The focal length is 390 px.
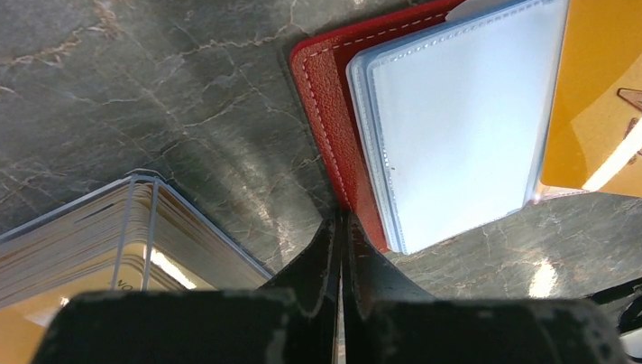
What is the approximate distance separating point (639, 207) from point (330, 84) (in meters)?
0.201

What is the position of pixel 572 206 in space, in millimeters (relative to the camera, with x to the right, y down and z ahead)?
(124, 12, 185)

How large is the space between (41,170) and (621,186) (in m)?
0.184

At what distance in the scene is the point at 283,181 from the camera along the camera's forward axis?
131 mm

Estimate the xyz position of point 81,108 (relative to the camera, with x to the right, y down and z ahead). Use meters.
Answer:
(-0.059, -0.018, 0.099)

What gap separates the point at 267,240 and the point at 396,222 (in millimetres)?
50

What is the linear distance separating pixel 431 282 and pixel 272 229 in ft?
0.346

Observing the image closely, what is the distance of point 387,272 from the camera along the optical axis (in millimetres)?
89

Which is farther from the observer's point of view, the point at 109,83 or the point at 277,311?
the point at 109,83

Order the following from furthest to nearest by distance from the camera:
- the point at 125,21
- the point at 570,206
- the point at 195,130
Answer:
the point at 570,206 > the point at 195,130 > the point at 125,21

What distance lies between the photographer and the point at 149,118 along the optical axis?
0.344 feet

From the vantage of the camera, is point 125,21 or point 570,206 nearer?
point 125,21

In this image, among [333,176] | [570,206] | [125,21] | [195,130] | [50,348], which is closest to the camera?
[50,348]

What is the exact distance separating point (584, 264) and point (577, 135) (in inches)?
6.30

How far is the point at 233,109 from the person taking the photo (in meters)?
0.108

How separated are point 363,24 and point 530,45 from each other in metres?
0.045

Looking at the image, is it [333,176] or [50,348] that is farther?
[333,176]

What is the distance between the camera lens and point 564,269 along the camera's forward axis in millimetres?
238

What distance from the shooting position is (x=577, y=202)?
0.183 m

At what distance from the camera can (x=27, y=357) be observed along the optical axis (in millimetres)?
118

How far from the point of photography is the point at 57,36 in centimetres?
8.6

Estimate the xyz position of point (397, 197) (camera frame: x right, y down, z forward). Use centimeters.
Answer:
(2.6, 0.5, 13.2)

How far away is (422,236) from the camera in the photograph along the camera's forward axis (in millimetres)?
150
